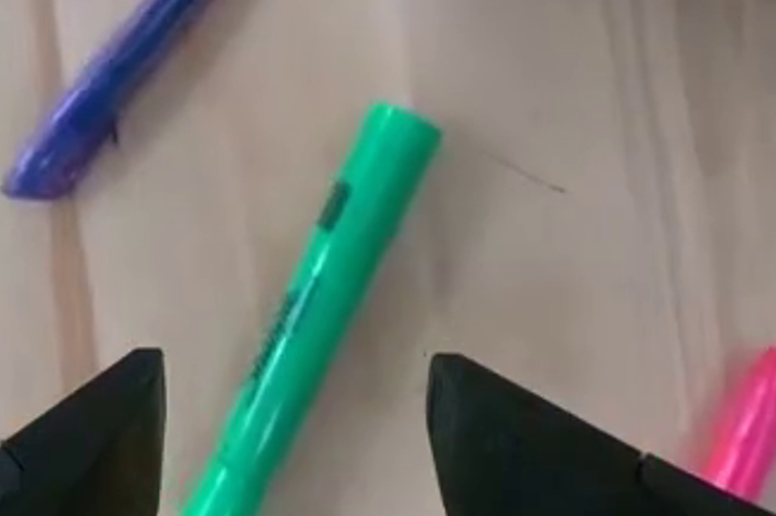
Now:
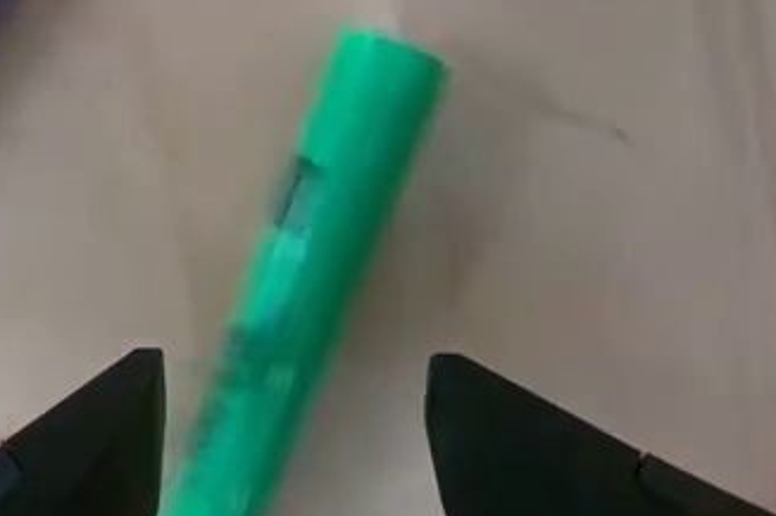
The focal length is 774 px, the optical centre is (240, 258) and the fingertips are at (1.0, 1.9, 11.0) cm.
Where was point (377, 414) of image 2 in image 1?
[383, 363]
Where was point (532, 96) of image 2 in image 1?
[500, 156]
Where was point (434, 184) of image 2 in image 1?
[430, 210]
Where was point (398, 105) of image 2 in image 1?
[407, 153]
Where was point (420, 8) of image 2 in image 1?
[429, 92]
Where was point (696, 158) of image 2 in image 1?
[613, 207]
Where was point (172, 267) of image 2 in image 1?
[247, 249]
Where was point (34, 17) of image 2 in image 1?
[171, 85]
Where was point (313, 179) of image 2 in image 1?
[349, 197]
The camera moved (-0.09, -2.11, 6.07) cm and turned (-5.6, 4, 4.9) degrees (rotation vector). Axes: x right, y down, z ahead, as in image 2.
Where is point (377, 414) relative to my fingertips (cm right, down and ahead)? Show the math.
Same point in image 1: (383, 363)
Lens distortion: small
Corrected for the turn = (383, 363) rotated by (5.6, -4, -4.9) degrees = (332, 276)
Shift in y = 276 - 414 = -138 px
Pixels from centre = 276 - 258 = 18 px
Depth = (focal length * move down - pixels from centre * move ahead) / shift = (774 * (-2.11) - 18 * 6.07) / (-138) = (-1633.14 - 109.26) / (-138) = -1742.4 / (-138) = 12.6 cm
Right of the camera = (x - centre x) * depth / focal length = (377 - 240) * 12.6 / 774 = 2.2 cm
Down from the camera = (y - centre y) * depth / focal length = (414 - 258) * 12.6 / 774 = 2.5 cm
Offset = (right, down, depth) - fingertips = (2.2, 2.5, 12.6) - (1.0, 1.9, 11.0) = (1.2, 0.6, 1.6) cm
Between the fingers? maybe
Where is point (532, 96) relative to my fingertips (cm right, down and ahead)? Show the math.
Same point in image 1: (500, 156)
Lens distortion: small
Corrected for the turn = (500, 156) rotated by (5.6, -4, -4.9) degrees = (433, 61)
Shift in x = 433 - 532 = -99 px
Pixels from centre = 433 - 240 = 193 px
Depth = (focal length * move right - pixels from centre * move ahead) / shift = (774 * (-0.09) - 193 * 6.07) / (-99) = (-69.66 - 1171.51) / (-99) = -1241.17 / (-99) = 12.5 cm
Right of the camera = (x - centre x) * depth / focal length = (532 - 240) * 12.5 / 774 = 4.7 cm
Down from the camera = (y - centre y) * depth / focal length = (96 - 258) * 12.5 / 774 = -2.6 cm
Offset = (right, down, depth) - fingertips = (4.7, -2.6, 12.5) - (1.0, 1.9, 11.0) = (3.7, -4.5, 1.5) cm
Between the fingers? no
